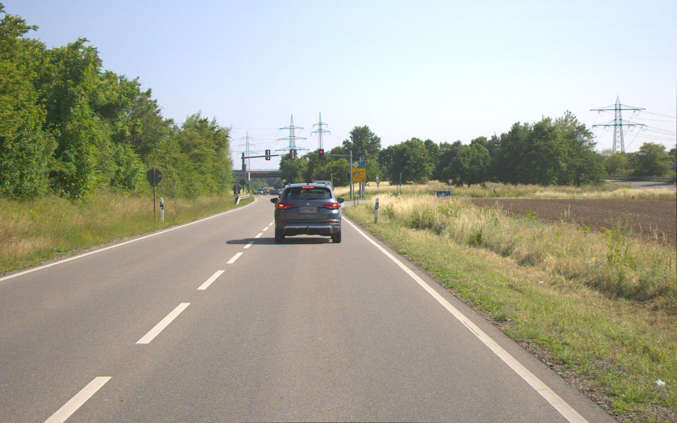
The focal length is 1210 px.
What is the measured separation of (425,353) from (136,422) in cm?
394

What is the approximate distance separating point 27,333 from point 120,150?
150 ft

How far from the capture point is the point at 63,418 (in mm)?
7848

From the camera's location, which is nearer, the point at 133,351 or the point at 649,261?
the point at 133,351

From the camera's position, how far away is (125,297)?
1615 centimetres

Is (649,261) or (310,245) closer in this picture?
(649,261)

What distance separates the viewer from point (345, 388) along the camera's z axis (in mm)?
9025

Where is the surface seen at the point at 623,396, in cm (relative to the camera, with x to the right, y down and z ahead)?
(209, 137, 878)

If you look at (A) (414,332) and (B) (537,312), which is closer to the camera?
(A) (414,332)

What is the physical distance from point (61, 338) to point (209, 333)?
1.48m

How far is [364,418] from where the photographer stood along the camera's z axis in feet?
26.1

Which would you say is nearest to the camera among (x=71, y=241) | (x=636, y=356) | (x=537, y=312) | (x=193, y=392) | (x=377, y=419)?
(x=377, y=419)

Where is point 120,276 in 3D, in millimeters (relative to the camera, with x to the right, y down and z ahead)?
(-3542, 1130, 19781)

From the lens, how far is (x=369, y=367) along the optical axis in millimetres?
10102

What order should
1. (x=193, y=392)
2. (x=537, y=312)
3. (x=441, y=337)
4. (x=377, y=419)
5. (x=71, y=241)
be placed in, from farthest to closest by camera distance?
(x=71, y=241) > (x=537, y=312) > (x=441, y=337) > (x=193, y=392) > (x=377, y=419)

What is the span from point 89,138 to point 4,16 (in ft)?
49.9

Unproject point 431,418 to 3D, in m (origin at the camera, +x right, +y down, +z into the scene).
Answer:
(0.63, 1.38, 7.94)

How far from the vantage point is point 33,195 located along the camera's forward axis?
135 ft

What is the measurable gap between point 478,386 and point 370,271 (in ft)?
39.3

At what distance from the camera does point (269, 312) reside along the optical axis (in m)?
14.5

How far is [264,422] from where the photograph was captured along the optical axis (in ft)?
25.4

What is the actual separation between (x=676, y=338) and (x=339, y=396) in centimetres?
506

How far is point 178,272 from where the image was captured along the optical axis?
2066cm
